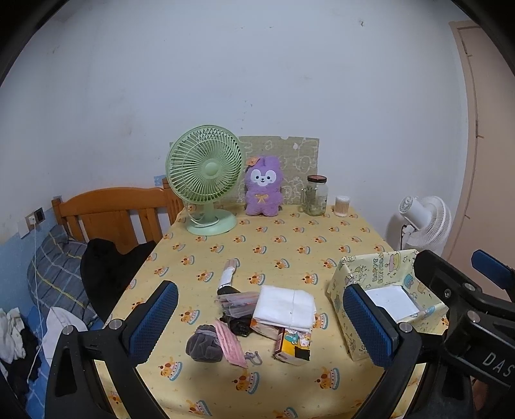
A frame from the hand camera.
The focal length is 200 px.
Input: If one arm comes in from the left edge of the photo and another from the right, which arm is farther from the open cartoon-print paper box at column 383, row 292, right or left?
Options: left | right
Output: left
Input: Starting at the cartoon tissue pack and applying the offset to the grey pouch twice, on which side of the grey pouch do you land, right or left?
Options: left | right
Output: left
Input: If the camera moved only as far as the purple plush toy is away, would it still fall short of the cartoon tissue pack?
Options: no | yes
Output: no
